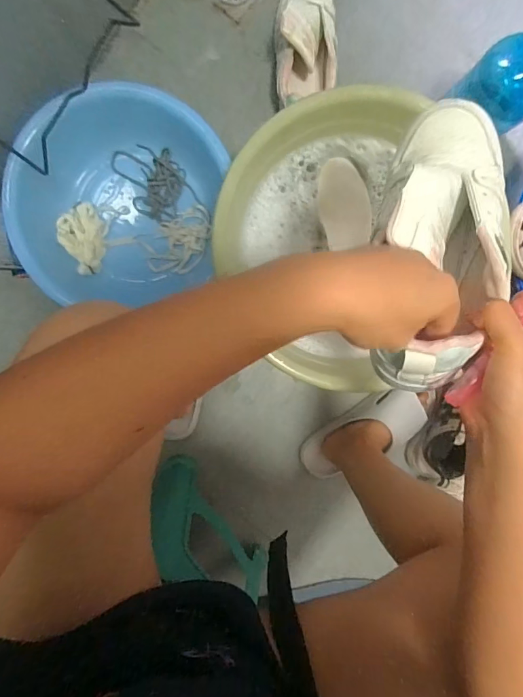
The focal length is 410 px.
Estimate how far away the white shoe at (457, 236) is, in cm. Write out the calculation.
Opposite edges: (446, 98), (437, 387)
Actual size across the line of sight ≈ 22.8 cm
Apparent size = √((446 − 437)² + (387 − 98)²) = 289 px
Distance from the camera = focal length × actual size / apparent size = 410 × 22.8 / 289 = 32.3 cm
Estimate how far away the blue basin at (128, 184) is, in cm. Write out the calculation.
Opposite edges: (4, 168), (229, 168)
Actual size across the line of sight ≈ 35.5 cm
Apparent size = 229 − 4 = 225 px
Distance from the camera = focal length × actual size / apparent size = 410 × 35.5 / 225 = 64.7 cm
